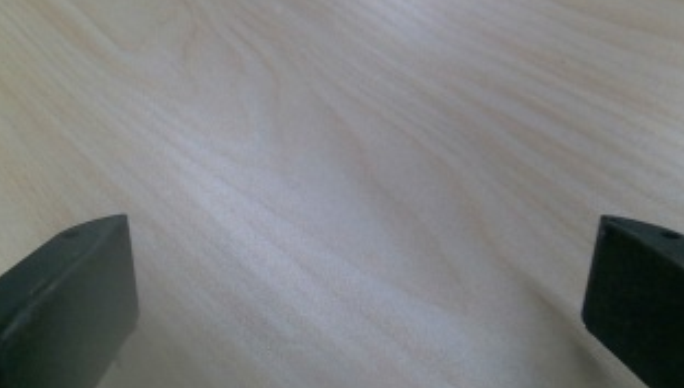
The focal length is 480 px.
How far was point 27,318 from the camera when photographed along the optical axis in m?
0.06

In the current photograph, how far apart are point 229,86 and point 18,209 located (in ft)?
0.23

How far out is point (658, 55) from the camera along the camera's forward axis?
0.512 feet

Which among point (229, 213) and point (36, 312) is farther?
point (229, 213)

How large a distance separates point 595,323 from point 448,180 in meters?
0.05

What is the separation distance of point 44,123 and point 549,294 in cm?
14.7

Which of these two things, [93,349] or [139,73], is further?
[139,73]

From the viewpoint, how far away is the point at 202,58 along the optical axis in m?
0.15

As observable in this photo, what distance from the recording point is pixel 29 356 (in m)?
0.06

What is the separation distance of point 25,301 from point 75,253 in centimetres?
1.3

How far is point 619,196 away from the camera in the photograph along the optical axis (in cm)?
12.9

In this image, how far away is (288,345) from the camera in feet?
0.35

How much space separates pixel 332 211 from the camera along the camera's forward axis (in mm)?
125

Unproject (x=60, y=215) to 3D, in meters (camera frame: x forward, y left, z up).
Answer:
(0.123, 0.075, -0.006)

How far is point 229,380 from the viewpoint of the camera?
0.339 ft

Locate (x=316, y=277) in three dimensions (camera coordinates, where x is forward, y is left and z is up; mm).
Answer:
(116, 6, -20)

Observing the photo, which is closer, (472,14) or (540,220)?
(540,220)

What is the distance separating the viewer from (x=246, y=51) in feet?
0.51

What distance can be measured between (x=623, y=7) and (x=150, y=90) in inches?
6.32

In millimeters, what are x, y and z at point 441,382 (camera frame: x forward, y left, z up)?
(104, -22, -41)

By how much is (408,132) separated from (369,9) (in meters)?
0.06

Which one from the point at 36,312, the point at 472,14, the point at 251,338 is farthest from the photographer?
the point at 472,14

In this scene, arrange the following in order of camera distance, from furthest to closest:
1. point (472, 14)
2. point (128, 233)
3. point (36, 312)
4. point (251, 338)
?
point (472, 14)
point (251, 338)
point (128, 233)
point (36, 312)
